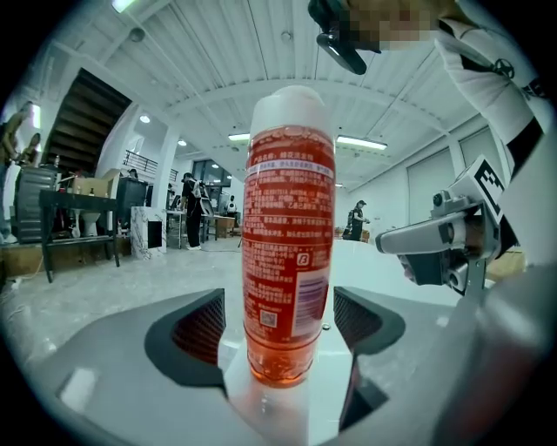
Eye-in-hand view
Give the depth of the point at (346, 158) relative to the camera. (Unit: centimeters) The camera is 346.7 cm from the point at (346, 158).
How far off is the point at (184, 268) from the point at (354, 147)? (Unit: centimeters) Roughly 436.9 cm.
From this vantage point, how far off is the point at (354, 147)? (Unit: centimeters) Maybe 291.0 cm.
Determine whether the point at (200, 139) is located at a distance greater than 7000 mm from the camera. no
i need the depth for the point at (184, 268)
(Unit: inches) It's about 58.5 in away.
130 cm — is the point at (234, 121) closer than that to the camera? no
